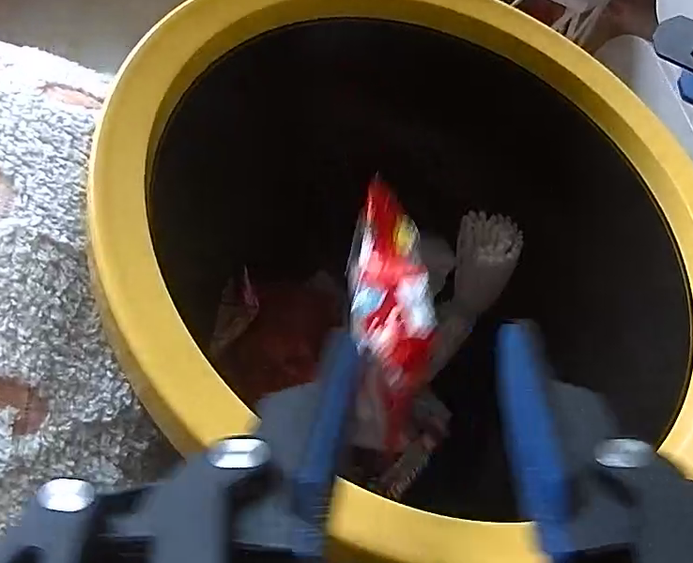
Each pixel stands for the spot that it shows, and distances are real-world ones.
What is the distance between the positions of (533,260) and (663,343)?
0.11 m

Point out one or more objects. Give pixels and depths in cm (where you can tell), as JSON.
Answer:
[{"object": "red wrapper", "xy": [392, 301]}, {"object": "bin", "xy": [116, 212], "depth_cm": 14.7}]

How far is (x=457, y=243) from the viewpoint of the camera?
33.4cm

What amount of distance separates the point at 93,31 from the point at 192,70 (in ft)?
2.70

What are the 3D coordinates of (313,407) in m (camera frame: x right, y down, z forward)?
(-0.006, 0.020, 0.093)

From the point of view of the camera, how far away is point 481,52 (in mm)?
273

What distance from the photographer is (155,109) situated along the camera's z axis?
173 millimetres

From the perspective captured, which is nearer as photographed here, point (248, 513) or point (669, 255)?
point (248, 513)

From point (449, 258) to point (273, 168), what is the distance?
0.390 feet

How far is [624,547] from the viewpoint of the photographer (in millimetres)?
62

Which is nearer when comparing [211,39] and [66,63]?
[211,39]

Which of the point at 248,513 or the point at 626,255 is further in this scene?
the point at 626,255

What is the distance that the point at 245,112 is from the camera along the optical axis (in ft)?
0.78

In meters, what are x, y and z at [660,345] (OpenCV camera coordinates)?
(0.144, 0.034, 0.240)

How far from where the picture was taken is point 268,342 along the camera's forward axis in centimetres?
35.5

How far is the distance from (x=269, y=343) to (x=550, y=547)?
29.6 cm

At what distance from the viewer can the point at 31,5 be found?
820 mm

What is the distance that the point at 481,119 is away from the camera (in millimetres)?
298
